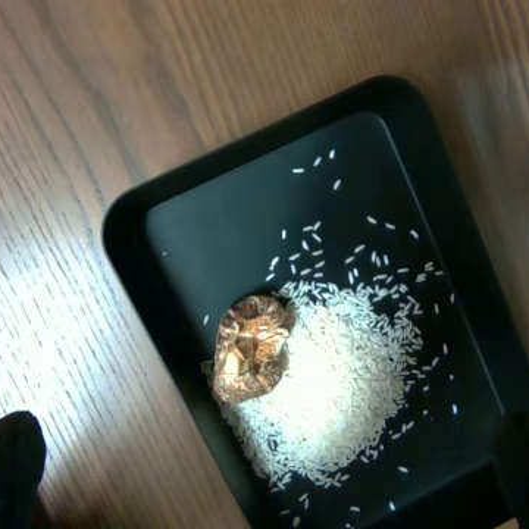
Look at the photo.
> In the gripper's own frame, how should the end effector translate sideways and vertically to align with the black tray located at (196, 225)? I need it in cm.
4.3 cm left, 3.2 cm down.
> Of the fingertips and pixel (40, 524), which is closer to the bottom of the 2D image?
Pixel (40, 524).
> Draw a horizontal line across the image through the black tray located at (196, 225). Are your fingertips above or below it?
Below.
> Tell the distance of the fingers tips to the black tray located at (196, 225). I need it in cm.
20.2 cm.
